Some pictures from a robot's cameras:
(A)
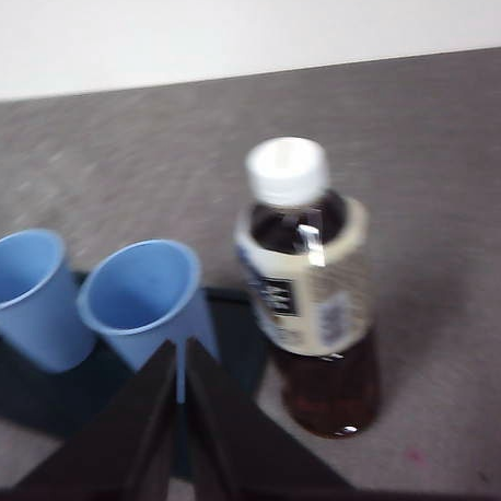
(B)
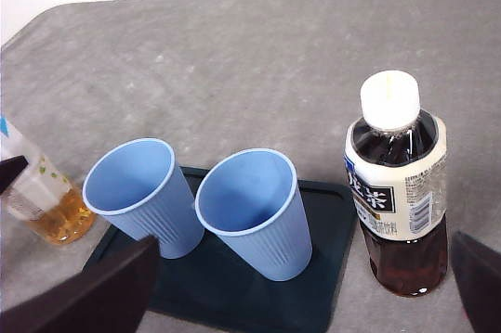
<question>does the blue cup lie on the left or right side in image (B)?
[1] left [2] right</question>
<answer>[1]</answer>
